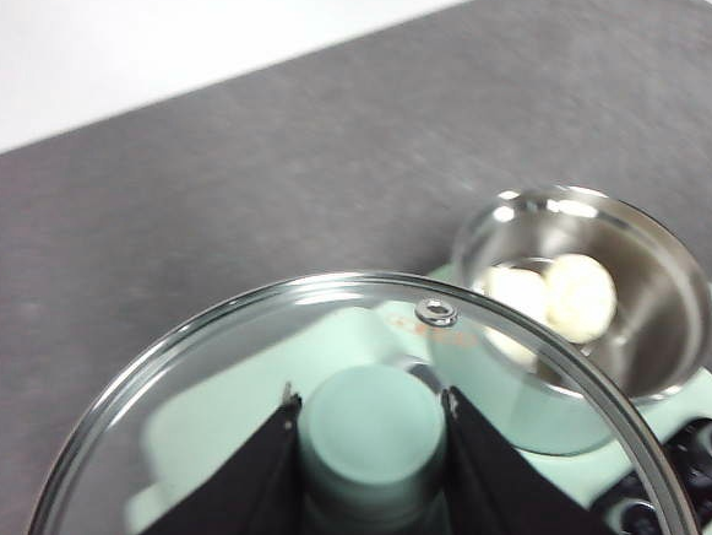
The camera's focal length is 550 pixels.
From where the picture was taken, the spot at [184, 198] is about 542 mm away.
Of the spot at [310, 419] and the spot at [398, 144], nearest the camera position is the spot at [310, 419].
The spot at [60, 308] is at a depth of 466 mm.
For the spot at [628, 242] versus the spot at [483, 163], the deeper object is the spot at [483, 163].
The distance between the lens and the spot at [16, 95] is 535 mm.
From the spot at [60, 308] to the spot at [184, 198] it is 148 mm.
